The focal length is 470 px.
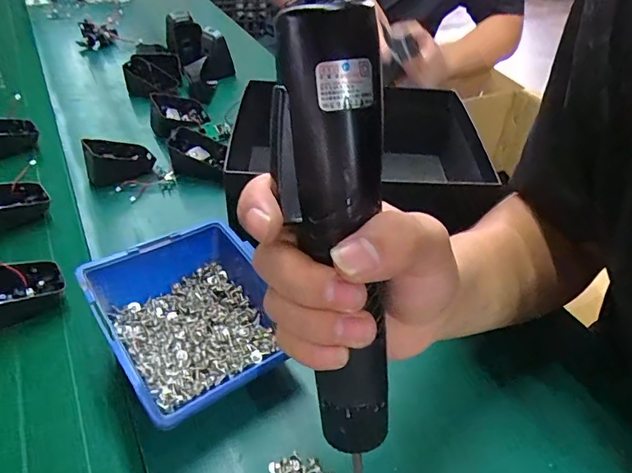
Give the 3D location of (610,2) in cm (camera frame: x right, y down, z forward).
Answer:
(14.1, -11.2, 22.3)

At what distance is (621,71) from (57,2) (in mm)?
996

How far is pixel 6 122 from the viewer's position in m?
0.53

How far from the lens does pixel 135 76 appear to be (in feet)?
2.09

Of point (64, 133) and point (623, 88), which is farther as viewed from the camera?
point (64, 133)

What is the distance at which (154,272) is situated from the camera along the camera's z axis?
347mm

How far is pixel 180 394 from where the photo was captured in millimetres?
289

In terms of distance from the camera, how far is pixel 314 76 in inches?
6.28

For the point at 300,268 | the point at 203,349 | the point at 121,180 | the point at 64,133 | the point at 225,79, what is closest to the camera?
the point at 300,268

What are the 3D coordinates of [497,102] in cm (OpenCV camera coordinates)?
(42.0, -31.1, 107.8)

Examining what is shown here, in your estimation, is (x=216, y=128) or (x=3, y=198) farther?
(x=216, y=128)

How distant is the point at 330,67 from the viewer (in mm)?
157

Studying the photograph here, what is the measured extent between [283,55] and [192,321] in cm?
23.2

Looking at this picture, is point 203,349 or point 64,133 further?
point 64,133

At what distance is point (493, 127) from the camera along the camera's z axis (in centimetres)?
110.2

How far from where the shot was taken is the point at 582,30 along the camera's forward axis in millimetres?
235

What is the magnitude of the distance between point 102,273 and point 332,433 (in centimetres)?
19.5

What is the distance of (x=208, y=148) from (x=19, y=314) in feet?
0.81

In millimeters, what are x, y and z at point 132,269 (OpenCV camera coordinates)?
(-132, 24, 335)

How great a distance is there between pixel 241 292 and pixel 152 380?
0.305 feet

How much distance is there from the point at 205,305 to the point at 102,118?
1.240 ft

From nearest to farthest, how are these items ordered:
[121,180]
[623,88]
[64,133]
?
[623,88] → [121,180] → [64,133]

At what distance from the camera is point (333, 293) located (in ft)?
0.58
